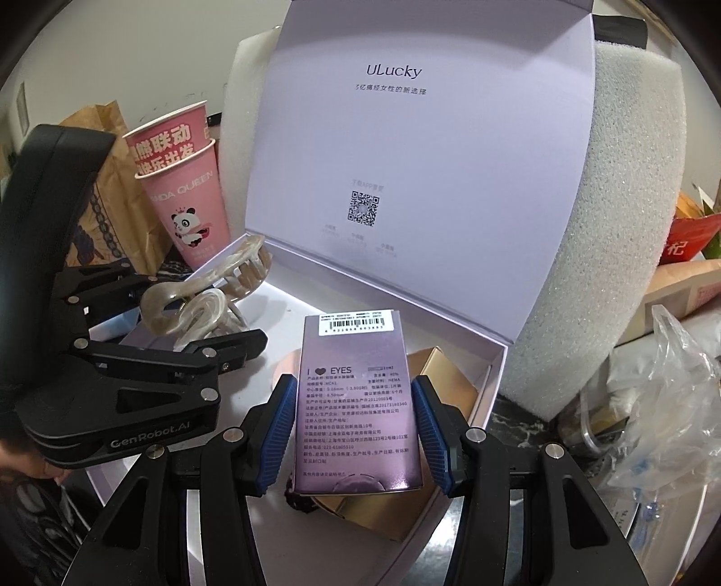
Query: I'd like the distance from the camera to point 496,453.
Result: About 6.4 cm from the camera.
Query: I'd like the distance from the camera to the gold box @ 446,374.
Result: About 14.3 cm from the camera.
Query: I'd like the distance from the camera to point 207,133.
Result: About 19.4 cm from the camera.
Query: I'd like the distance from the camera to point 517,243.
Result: About 12.2 cm from the camera.
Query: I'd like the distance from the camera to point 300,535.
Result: About 12.4 cm from the camera.
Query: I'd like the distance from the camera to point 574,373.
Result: About 12.7 cm from the camera.
